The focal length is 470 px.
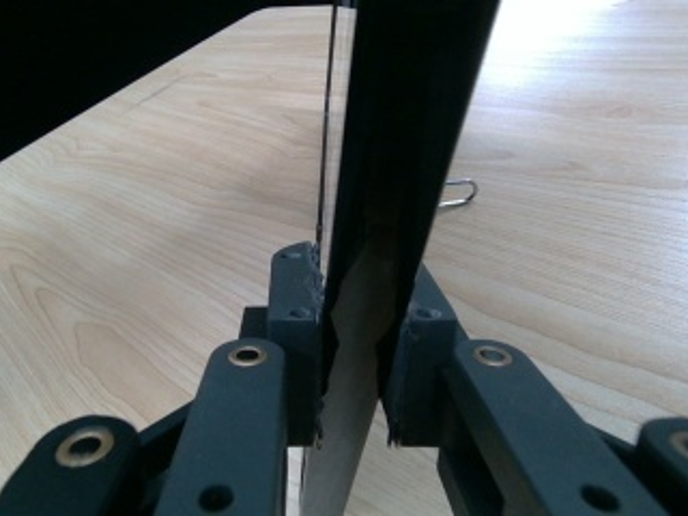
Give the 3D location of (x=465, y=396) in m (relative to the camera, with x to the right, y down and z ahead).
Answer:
(0.017, 0.020, 0.069)

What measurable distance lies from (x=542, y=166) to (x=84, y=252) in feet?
0.957

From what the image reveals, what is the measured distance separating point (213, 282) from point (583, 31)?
0.342 m

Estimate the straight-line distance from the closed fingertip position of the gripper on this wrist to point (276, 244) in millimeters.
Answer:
160

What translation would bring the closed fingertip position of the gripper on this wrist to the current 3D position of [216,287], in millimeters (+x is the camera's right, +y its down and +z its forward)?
(-69, 7, 138)

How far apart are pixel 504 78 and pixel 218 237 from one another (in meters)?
0.235

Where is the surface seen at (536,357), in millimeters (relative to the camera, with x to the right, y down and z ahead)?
(72, 38, 183)

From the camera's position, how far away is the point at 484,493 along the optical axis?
0.066 m

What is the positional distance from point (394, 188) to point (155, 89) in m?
0.539

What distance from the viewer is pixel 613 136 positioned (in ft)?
0.893

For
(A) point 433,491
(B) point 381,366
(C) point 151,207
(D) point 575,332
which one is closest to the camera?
(B) point 381,366

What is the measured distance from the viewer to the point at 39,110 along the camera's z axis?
2.814 ft

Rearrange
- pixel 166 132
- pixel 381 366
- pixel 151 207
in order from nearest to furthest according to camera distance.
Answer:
pixel 381 366 → pixel 151 207 → pixel 166 132

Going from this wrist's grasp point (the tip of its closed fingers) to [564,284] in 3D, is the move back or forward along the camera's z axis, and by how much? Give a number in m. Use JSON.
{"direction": "forward", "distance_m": 0.093}

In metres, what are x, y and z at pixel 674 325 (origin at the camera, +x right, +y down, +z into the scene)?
(0.121, 0.025, 0.182)

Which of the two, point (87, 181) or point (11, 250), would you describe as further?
point (87, 181)

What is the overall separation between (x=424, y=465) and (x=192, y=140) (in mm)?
328

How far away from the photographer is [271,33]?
55.9cm

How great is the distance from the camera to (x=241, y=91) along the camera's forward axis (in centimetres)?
44.7

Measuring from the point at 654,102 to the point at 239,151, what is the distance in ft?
0.890

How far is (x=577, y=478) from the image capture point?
51 millimetres

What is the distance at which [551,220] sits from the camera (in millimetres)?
234

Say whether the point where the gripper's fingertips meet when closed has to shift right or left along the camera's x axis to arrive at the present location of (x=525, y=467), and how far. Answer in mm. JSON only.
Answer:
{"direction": "right", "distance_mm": 21}

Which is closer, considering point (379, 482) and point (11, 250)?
point (379, 482)

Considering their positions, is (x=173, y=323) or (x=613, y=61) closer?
(x=173, y=323)

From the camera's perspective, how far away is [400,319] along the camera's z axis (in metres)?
0.072

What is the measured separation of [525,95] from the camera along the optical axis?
0.325 meters
